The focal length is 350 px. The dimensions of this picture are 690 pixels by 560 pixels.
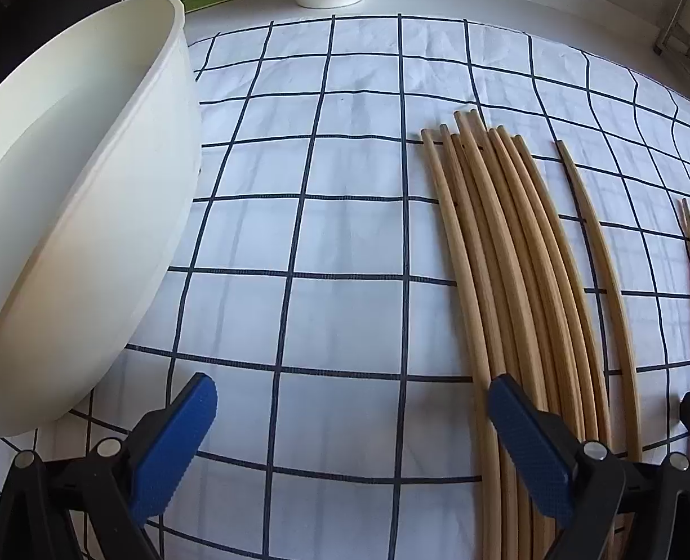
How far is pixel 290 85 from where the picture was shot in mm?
186

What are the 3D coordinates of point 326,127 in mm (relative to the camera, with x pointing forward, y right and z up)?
(170, -10, 81)

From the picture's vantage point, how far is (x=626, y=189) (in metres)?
0.150

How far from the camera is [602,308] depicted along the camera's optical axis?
4.95 inches

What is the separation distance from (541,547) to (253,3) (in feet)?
1.507

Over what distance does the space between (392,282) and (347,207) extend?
40 mm

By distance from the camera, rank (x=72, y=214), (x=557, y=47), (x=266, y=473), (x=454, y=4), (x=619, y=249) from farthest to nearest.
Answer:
(x=454, y=4), (x=557, y=47), (x=619, y=249), (x=266, y=473), (x=72, y=214)

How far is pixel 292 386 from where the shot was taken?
12.3cm

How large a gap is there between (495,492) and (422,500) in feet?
0.090

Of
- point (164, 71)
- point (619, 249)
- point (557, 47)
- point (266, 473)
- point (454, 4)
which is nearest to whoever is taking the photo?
point (164, 71)

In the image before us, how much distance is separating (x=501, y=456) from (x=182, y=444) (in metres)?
0.108

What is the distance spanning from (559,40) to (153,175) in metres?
0.352

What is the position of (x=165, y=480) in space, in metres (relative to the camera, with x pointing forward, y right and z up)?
(0.069, -0.047, -0.052)

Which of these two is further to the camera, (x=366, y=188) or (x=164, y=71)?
(x=366, y=188)

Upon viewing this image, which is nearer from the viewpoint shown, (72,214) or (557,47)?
(72,214)

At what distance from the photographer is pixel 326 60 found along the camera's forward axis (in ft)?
0.623

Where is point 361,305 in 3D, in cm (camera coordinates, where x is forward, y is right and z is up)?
(13.3, 0.6, -1.0)

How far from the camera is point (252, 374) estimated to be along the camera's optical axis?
0.410 feet

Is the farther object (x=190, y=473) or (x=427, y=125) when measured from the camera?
(x=427, y=125)

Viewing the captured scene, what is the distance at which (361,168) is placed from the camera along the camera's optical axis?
6.22 inches

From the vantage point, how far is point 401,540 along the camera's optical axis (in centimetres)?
9.8

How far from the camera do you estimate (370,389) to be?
4.76 inches

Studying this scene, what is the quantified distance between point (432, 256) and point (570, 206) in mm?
84
